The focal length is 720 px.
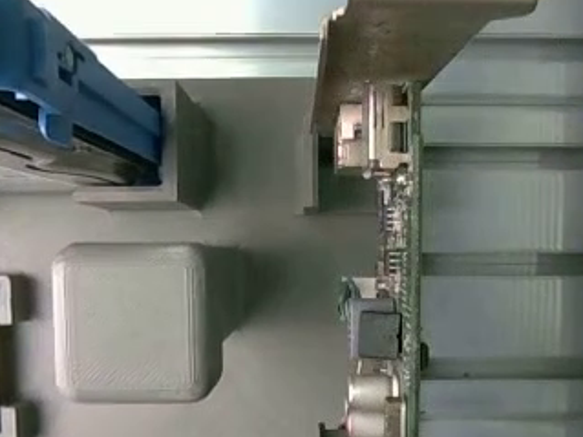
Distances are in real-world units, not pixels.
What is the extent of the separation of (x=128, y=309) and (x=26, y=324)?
160 mm

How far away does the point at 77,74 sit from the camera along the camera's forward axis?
0.15 m

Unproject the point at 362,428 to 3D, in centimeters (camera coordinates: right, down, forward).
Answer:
(1.5, 4.4, 14.5)

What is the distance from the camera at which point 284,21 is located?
0.28 meters

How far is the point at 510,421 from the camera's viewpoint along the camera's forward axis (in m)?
0.27

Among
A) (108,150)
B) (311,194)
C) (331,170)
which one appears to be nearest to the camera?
(108,150)

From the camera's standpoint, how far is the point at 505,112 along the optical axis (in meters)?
0.27

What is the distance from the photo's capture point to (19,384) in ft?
0.88

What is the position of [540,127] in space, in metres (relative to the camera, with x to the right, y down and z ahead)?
(0.092, -0.033, 0.269)

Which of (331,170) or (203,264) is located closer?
(203,264)

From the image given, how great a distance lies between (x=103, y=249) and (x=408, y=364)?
0.193 ft

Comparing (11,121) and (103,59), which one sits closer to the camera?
(11,121)

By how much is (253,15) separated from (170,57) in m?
0.03

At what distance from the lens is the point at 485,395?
0.27 metres

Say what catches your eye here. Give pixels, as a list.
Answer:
- gpu (399, 255)

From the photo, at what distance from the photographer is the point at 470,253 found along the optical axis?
0.882 feet

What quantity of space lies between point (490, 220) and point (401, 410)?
15.1 cm

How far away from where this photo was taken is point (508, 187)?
0.883 feet
